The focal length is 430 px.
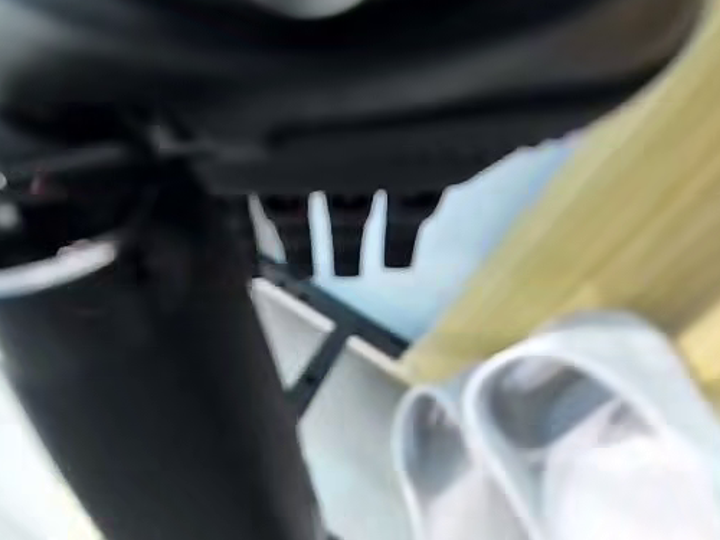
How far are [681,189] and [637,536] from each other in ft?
0.82

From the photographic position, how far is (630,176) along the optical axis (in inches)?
13.10

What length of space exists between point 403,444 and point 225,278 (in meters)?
0.30

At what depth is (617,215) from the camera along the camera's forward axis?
1.135 feet

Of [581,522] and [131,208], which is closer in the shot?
[131,208]

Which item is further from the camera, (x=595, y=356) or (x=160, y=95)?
(x=595, y=356)

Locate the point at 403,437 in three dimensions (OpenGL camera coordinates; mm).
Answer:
(33, -128, -331)

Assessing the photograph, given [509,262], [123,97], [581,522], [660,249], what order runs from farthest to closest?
[509,262], [660,249], [581,522], [123,97]

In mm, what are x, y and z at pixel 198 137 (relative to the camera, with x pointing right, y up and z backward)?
(-20, 16, -52)

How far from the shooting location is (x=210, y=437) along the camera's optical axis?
0.06 meters

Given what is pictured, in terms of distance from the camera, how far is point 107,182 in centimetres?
5.1

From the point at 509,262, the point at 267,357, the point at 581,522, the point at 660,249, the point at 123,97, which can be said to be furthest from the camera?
the point at 509,262

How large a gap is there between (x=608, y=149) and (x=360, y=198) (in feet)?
0.97

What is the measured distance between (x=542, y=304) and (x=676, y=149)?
15.3 centimetres

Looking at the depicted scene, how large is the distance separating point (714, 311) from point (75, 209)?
27.3 centimetres

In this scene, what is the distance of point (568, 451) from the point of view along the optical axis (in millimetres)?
223

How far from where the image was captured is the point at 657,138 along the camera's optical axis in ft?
1.05

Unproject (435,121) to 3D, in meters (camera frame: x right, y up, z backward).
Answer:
(0.009, 0.018, -0.053)

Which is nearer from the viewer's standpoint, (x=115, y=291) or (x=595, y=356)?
(x=115, y=291)

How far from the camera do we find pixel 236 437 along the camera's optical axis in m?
0.06

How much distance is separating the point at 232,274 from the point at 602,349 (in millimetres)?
216

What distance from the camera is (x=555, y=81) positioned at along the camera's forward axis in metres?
0.05

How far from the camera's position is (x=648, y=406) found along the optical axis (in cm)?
18.4
